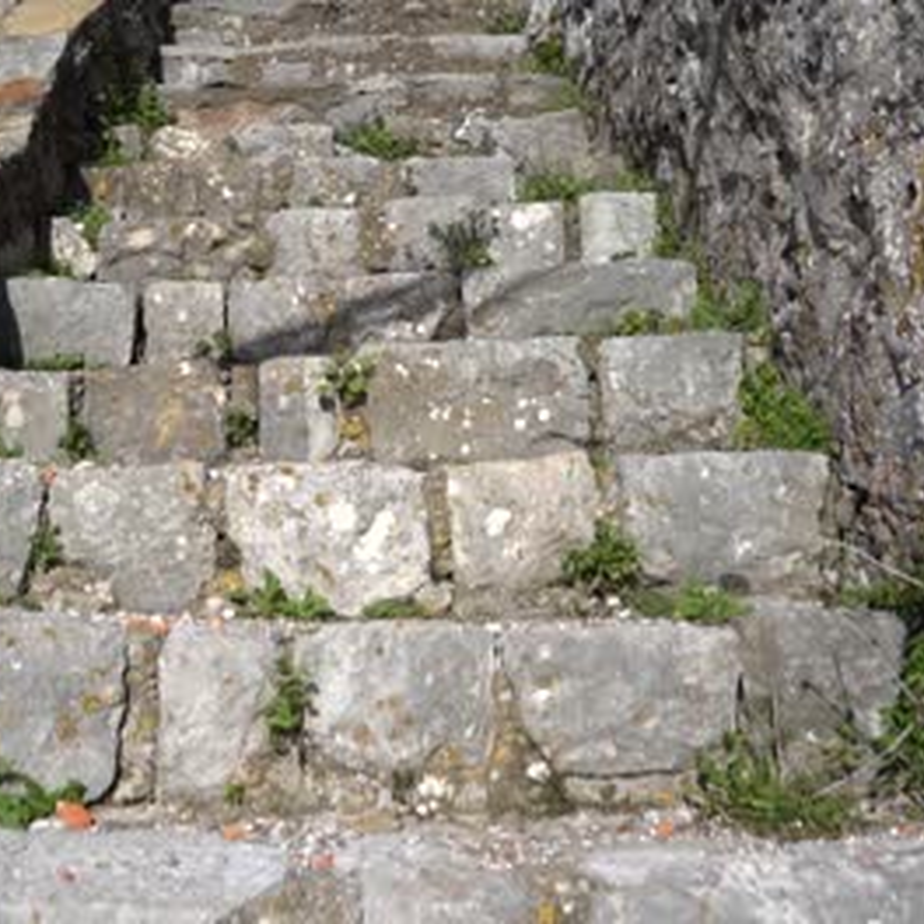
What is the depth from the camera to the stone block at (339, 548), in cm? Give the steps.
Edge pixels: (228, 538), (430, 538)
Physical size across the view ≈ 34.9 cm
Size in pixels = 430 − 228 = 202 px
Focal length ≈ 1300 px
Depth = focal length × physical size / size in pixels = 1300 × 34.9 / 202 = 224.6 cm
